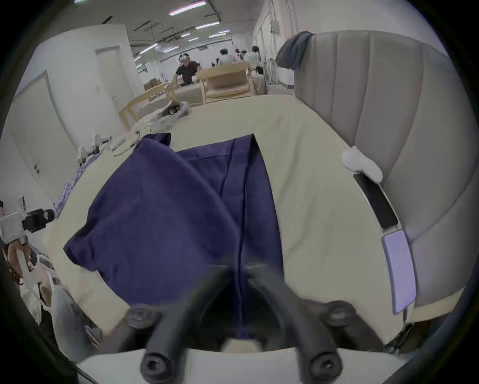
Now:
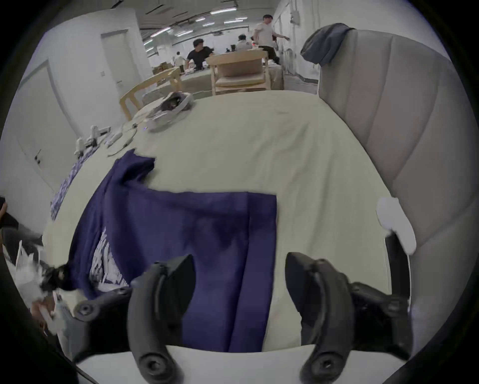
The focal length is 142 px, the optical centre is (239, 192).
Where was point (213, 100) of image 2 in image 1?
[206, 107]
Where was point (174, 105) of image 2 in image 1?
[173, 112]
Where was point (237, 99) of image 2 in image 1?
[225, 104]
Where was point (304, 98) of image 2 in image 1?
[283, 98]
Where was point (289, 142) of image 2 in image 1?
[266, 129]
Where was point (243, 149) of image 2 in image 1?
[229, 137]
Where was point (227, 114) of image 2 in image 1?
[216, 116]
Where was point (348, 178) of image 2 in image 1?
[318, 148]
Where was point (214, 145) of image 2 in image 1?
[206, 137]
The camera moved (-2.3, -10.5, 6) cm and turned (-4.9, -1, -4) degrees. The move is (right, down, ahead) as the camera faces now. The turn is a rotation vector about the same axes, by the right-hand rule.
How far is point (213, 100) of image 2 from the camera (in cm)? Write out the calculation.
Same point in image 1: (206, 107)
Lens distortion: too large to triangulate
Depth ≈ 65.2 cm
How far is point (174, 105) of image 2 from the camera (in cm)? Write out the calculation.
Same point in image 1: (173, 112)
Lens distortion: too large to triangulate
Depth ≈ 54.0 cm
